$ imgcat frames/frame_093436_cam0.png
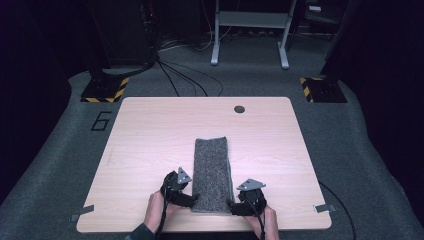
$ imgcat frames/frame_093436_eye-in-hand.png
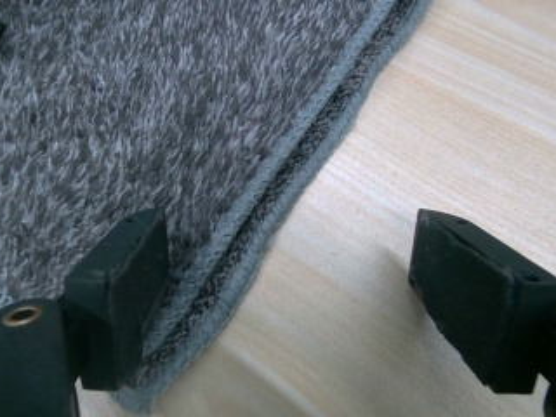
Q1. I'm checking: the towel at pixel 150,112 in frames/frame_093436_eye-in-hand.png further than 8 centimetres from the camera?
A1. yes

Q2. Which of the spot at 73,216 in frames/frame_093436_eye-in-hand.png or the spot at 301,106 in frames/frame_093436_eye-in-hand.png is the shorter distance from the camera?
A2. the spot at 73,216 in frames/frame_093436_eye-in-hand.png

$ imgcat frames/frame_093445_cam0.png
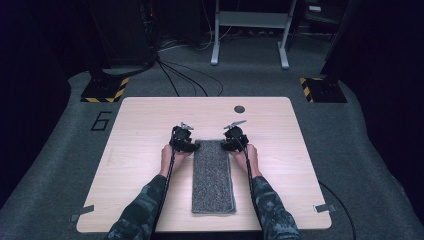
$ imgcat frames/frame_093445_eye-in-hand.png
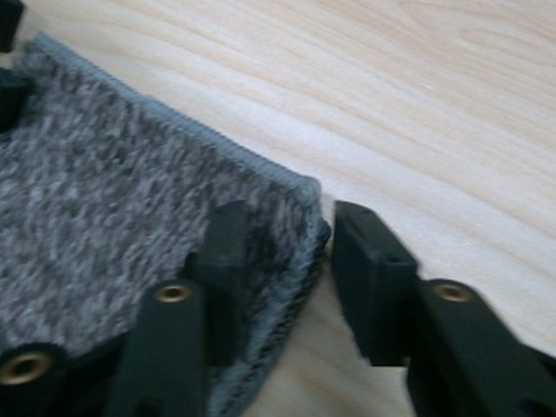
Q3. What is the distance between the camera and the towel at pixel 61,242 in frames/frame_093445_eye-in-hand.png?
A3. approximately 9.0 centimetres

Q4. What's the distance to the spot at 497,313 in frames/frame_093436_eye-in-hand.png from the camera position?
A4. approximately 6.5 centimetres

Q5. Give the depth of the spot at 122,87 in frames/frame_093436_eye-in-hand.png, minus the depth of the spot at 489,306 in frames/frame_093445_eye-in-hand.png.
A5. 6.6 centimetres

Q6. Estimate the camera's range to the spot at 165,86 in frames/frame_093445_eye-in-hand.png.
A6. approximately 13.9 centimetres

